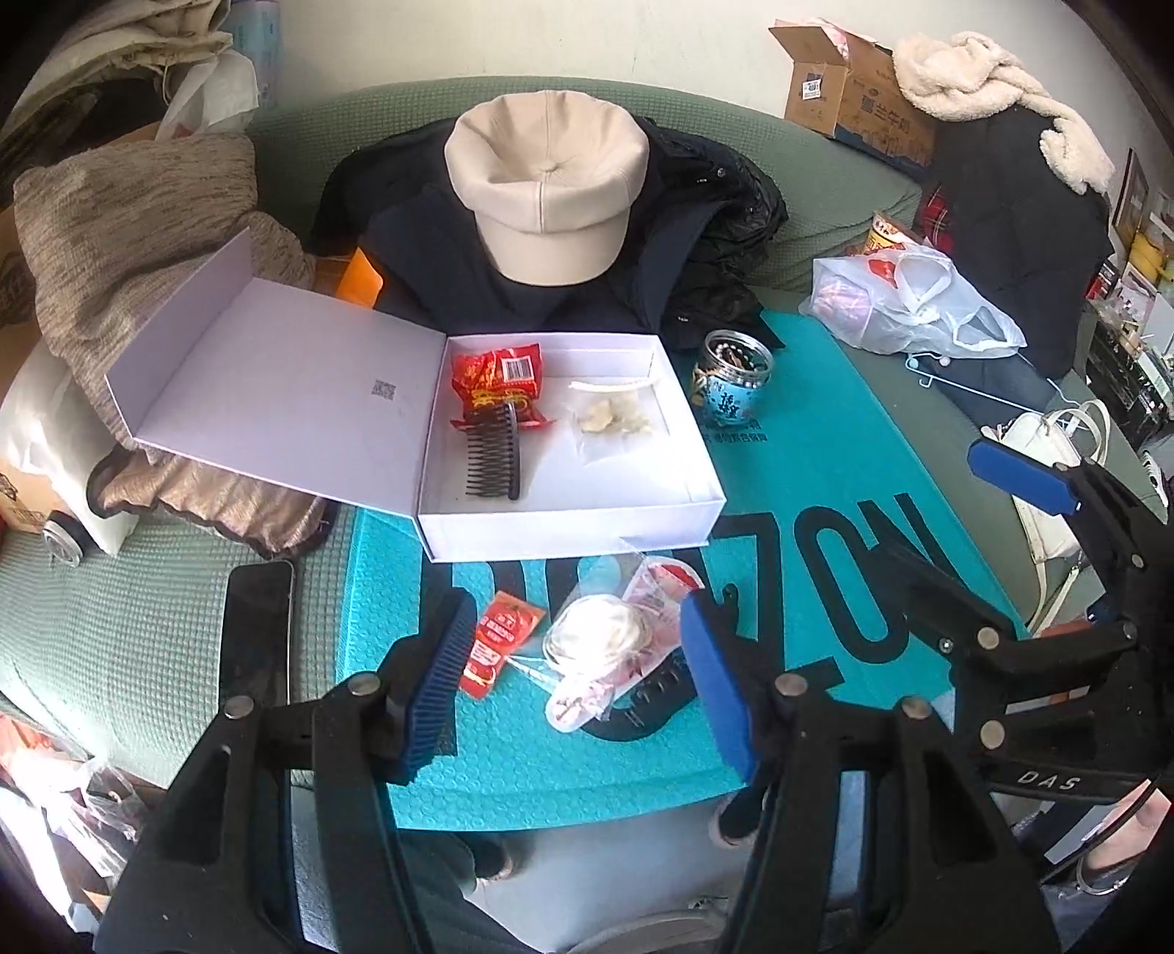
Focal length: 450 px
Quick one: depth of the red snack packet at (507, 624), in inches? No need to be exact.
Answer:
13 inches
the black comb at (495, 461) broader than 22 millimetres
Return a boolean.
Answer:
True
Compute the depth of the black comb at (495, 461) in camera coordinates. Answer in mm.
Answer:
429 millimetres
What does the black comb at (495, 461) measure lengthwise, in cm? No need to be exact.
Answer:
9 centimetres
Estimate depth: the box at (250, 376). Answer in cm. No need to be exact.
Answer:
31 centimetres
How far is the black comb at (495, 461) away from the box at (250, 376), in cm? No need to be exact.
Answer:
25 centimetres
